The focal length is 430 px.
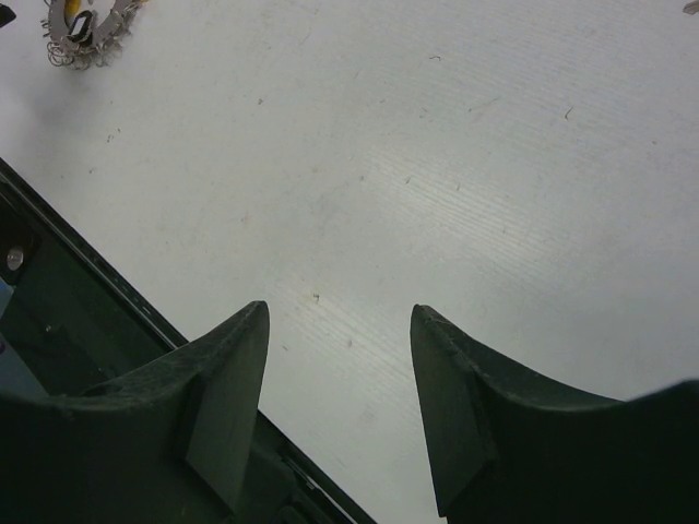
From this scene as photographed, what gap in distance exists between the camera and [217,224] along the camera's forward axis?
1.303 feet

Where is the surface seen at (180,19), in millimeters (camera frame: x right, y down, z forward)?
(-176, -256, 451)

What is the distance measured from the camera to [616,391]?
0.259 metres

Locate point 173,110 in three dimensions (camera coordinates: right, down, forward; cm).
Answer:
(-17.9, -15.4, 43.9)

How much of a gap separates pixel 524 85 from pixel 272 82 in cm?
21.7

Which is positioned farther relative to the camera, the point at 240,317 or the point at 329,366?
the point at 329,366

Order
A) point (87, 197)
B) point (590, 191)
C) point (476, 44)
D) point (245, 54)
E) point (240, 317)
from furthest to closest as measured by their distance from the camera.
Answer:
point (87, 197), point (245, 54), point (476, 44), point (590, 191), point (240, 317)

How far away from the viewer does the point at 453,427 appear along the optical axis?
9.2cm

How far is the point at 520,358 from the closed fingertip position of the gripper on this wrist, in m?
0.184

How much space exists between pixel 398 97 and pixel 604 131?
149 millimetres

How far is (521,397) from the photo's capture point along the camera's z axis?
0.225 feet

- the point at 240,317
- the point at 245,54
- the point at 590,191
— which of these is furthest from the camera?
the point at 245,54

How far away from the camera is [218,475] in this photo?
0.092 metres

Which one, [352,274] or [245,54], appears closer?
[352,274]

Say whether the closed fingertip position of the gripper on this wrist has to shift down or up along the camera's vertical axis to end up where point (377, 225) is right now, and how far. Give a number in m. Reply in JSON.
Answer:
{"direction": "up", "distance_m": 0.046}

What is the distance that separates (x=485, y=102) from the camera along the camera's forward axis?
1.024 feet

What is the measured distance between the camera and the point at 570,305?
27.4 cm

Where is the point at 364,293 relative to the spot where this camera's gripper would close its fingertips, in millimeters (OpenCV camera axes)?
(16, 6, 182)

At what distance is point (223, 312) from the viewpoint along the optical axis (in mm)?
383

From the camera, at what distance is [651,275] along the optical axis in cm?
25.9

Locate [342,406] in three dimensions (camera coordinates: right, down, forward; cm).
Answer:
(-0.4, 11.2, 32.8)

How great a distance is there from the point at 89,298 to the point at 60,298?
0.046 m

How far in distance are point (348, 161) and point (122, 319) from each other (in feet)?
0.920

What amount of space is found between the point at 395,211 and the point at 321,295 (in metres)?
0.089

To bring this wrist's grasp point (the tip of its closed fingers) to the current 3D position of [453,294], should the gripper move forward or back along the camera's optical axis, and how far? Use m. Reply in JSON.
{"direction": "forward", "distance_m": 0.156}

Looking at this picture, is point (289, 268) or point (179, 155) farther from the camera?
point (179, 155)

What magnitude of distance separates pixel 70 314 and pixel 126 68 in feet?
0.920
